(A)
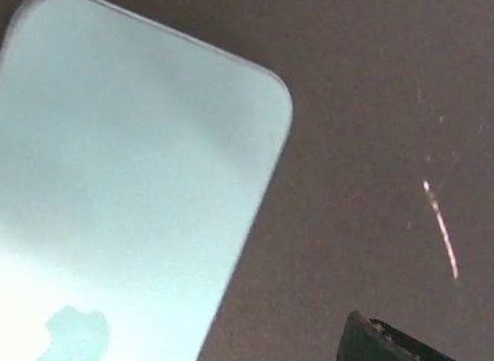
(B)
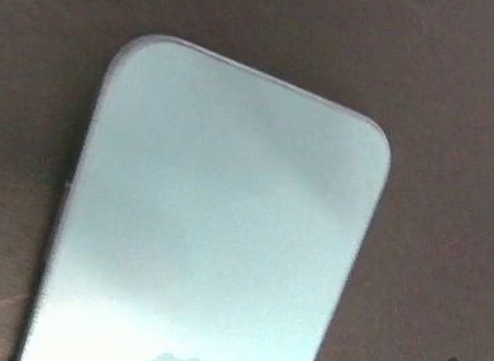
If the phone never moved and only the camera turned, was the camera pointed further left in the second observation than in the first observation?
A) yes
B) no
A)
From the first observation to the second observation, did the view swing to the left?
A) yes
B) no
A)
